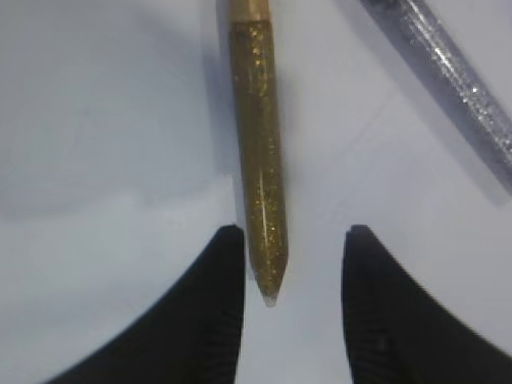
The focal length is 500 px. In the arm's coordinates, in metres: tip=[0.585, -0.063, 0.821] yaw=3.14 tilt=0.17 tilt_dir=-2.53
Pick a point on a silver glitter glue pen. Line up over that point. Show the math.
Silver glitter glue pen: pixel (439, 64)
Spot straight below the gripper: (274, 185)
Error right in the image ≈ 0.058 m
Error up in the image ≈ 0.038 m
Image right, in the arm's axes = (cos(yaw), sin(yaw)) = (cos(3.14), sin(3.14)) = (-1.000, 0.002)
Image up, in the arm's axes = (-sin(yaw), cos(yaw)) = (-0.002, -1.000)
Move = error right × image right + error up × image up = 0.058 × (-1.000, 0.002) + 0.038 × (-0.002, -1.000) = (-0.058, -0.038) m
Target = tip + move = (0.585, -0.063) + (-0.058, -0.038) = (0.527, -0.101) m
Distance to move = √((-0.058)² + (-0.038)²) = 0.069 m
Lined up before moving (within 0.02 m)? 0.069 ≥ 0.02, so no
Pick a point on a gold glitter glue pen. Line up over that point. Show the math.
Gold glitter glue pen: pixel (258, 106)
Spot straight below the gripper: (274, 185)
Error right in the image ≈ -0.004 m
Error up in the image ≈ 0.027 m
Image right, in the arm's axes = (cos(yaw), sin(yaw)) = (cos(3.14), sin(3.14)) = (-1.000, 0.002)
Image up, in the arm's axes = (-sin(yaw), cos(yaw)) = (-0.002, -1.000)
Move = error right × image right + error up × image up = -0.004 × (-1.000, 0.002) + 0.027 × (-0.002, -1.000) = (0.004, -0.027) m
Target = tip + move = (0.585, -0.063) + (0.004, -0.027) = (0.589, -0.090) m
Distance to move = √(0.004² + (-0.027)²) = 0.027 m
Lined up before moving (within 0.02 m)? 0.027 ≥ 0.02, so no
